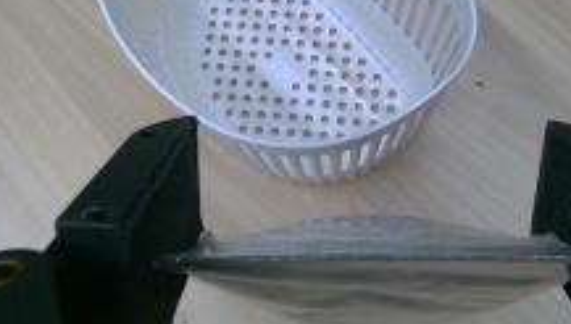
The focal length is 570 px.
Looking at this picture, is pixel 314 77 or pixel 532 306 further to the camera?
pixel 314 77

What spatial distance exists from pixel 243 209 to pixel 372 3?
0.405 feet

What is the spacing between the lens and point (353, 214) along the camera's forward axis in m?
0.29

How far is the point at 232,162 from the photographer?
302 mm

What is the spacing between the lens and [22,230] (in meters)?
0.30

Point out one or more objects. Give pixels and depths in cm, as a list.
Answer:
- pouch (374, 275): 7.9 cm

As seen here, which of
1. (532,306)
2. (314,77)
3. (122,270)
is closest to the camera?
(122,270)

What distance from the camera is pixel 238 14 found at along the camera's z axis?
12.56 inches

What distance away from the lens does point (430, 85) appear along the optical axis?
27.6 centimetres

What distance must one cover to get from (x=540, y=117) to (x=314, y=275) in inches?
9.94

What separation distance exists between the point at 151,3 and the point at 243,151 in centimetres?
9.9

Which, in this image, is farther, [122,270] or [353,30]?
[353,30]

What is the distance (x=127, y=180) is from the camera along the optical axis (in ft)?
0.27

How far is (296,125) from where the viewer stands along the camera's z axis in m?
0.30

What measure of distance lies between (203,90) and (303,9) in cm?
7.2

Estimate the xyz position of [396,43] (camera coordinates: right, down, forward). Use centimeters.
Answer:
(5.7, -6.1, 28.8)

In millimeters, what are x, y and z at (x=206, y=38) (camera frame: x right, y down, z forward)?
(-44, -70, 319)

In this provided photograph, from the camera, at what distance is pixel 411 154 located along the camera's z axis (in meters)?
0.29
